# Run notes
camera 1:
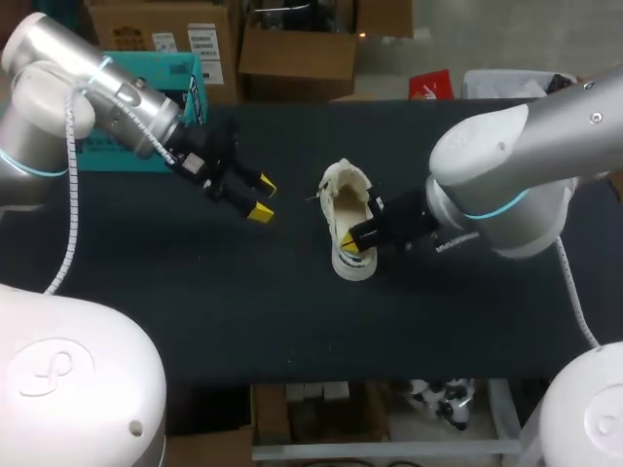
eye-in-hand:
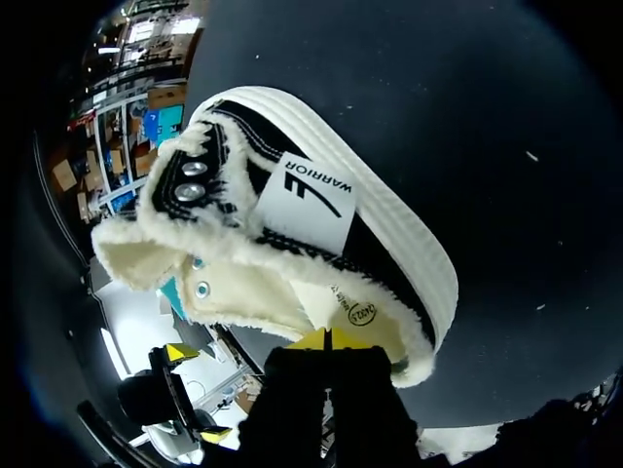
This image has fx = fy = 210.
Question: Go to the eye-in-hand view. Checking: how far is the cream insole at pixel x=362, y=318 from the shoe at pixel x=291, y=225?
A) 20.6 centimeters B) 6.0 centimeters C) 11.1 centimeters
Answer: B)

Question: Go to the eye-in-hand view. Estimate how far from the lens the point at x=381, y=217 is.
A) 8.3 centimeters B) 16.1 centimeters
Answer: A)

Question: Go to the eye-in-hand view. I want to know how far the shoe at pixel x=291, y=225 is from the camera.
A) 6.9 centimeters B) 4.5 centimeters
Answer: A)

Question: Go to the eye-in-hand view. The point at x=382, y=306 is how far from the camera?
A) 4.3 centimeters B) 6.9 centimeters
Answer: B)

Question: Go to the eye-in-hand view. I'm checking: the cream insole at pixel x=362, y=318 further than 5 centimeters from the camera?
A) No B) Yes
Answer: B)

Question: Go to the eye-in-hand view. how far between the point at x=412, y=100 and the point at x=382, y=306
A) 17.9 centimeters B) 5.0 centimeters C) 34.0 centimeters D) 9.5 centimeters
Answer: D)

